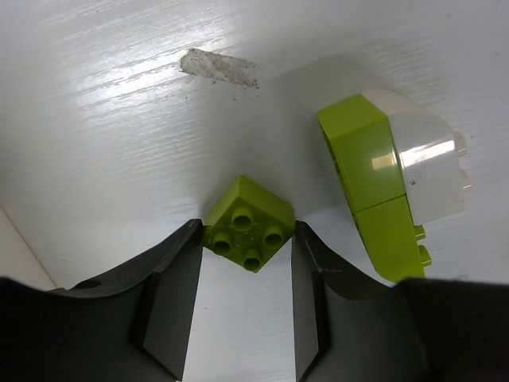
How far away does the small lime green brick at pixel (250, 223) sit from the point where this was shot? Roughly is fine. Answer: Around 0.13 m
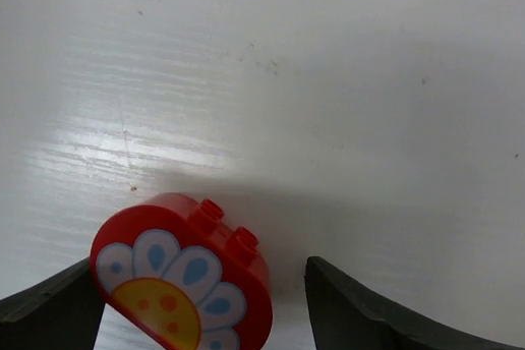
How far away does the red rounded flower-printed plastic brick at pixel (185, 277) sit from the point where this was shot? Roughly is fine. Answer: Around 0.12 m
